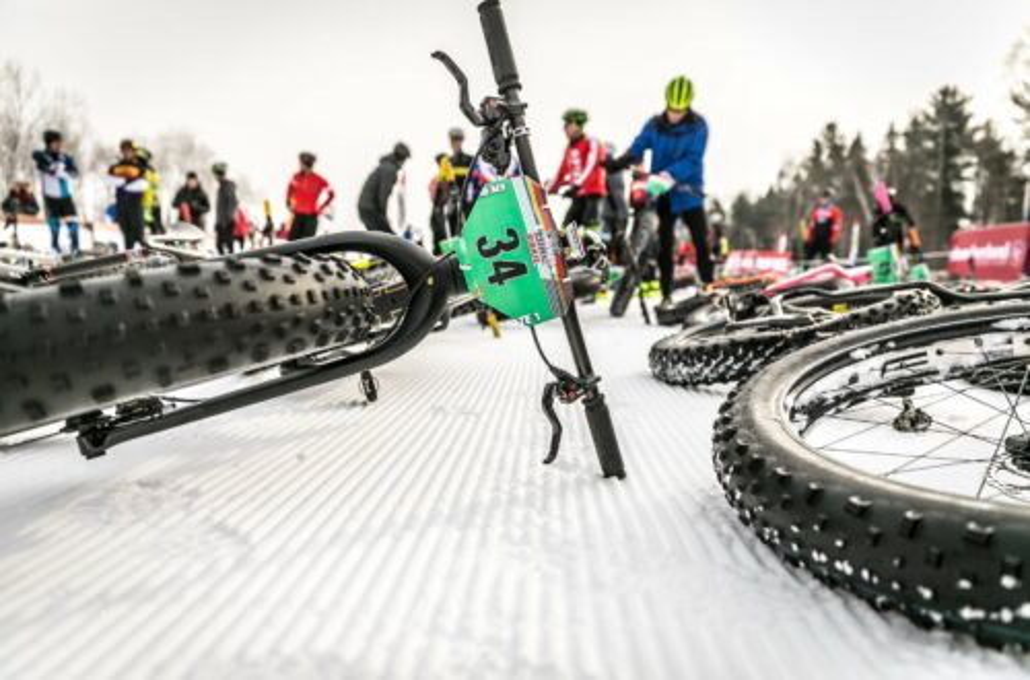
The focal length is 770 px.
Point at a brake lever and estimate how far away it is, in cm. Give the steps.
Pixel: (460, 89)
Edges: (439, 50), (481, 126)
Size in pixels = sqrt((481 - 439)^2 + (126 - 50)^2) = 87 px
Real size: about 13.3 cm
Distance = focal length * real size / size in pixels = 770 * 13.3 / 87 = 117.7 cm
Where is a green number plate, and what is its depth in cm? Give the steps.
Pixel: (513, 252)
Edges: (493, 182), (534, 324)
Size in pixels = sqrt((534 - 493)^2 + (324 - 182)^2) = 148 px
Real size: about 22.3 cm
Distance = focal length * real size / size in pixels = 770 * 22.3 / 148 = 116.0 cm
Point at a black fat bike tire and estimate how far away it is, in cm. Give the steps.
Pixel: (765, 343)
Edges: (651, 369), (938, 299)
Size in pixels = sqrt((938 - 651)^2 + (369 - 299)^2) = 295 px
Real size: about 62.8 cm
Distance = focal length * real size / size in pixels = 770 * 62.8 / 295 = 163.9 cm
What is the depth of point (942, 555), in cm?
81.0
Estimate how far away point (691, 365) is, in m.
1.683
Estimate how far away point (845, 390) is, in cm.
126.6
